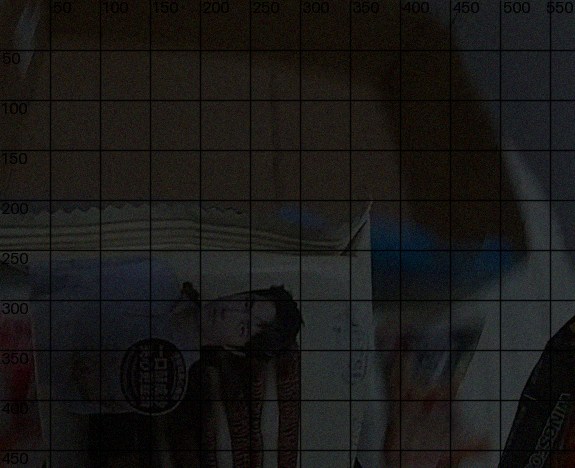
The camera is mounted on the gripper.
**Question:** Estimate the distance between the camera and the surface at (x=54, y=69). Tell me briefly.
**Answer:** Depth: 40.8cm.

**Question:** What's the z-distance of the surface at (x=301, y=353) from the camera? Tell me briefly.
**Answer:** The camera is 8.3cm from the surface at (x=301, y=353).

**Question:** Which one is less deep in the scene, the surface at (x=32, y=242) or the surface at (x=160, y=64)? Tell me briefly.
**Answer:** That would be the surface at (x=32, y=242).

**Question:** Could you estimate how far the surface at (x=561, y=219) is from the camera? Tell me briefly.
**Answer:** Close to 183.6cm.

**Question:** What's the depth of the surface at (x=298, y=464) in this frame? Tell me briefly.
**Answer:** I'd estimate 8.3cm.

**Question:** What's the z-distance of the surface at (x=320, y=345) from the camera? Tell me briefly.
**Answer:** Approximately 8.4cm.

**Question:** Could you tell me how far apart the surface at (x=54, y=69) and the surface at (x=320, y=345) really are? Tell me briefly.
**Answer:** Looks like 43.3cm.

